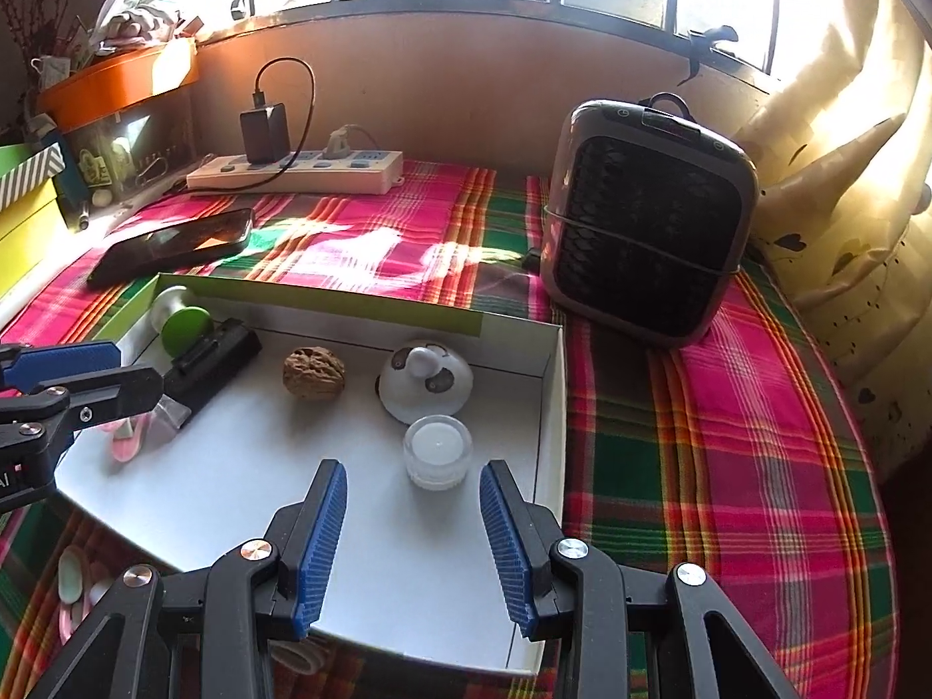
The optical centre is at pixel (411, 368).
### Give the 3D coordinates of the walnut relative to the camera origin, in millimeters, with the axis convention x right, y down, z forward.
(-42, 2, 177)

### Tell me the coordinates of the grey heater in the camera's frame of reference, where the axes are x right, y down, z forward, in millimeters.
(122, -72, 177)

